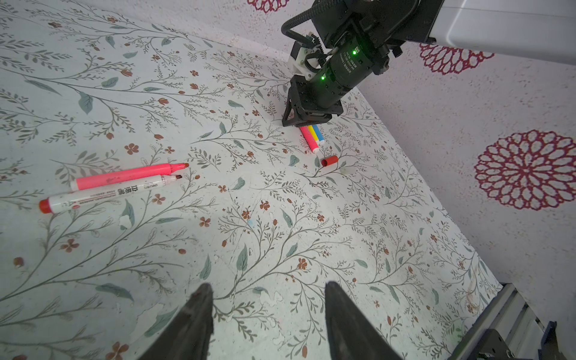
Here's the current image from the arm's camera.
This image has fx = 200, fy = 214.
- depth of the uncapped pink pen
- ~0.240 metres
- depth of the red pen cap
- ~0.422 metres
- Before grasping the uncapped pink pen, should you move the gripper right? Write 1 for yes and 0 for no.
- 0
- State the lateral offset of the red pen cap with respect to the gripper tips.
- 0.127 metres to the right
